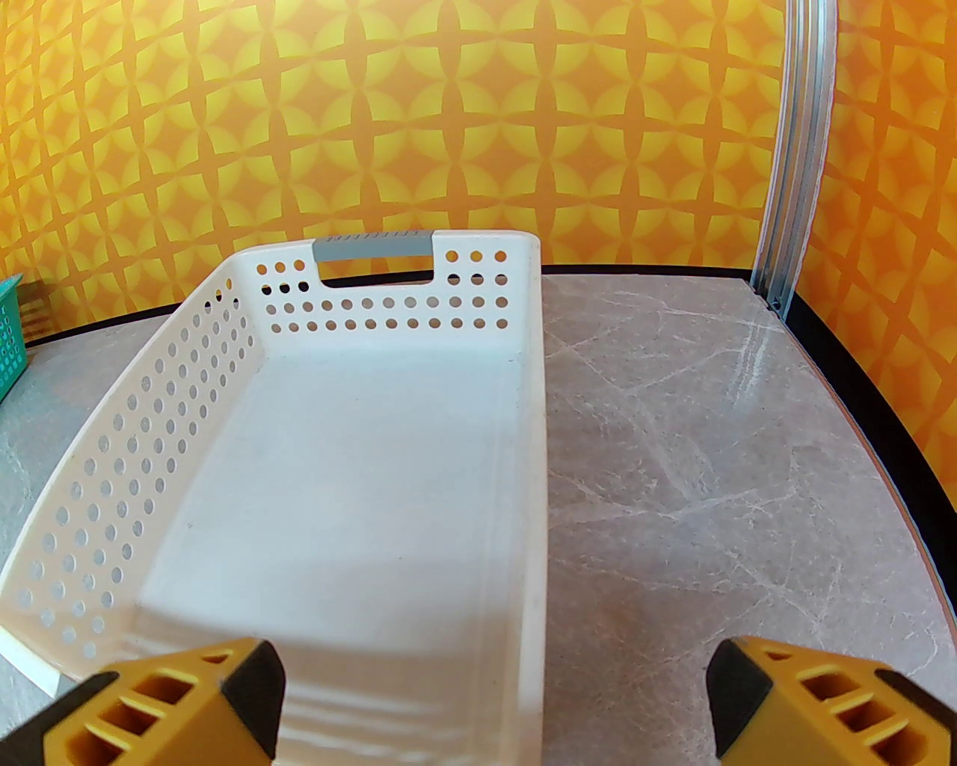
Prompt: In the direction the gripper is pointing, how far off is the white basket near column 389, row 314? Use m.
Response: Close to 0.257m.

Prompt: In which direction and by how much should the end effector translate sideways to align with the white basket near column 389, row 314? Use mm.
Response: 65mm to the left, more or less.

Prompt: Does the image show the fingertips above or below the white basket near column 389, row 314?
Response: The fingertips appear below the white basket near column 389, row 314 in the image.

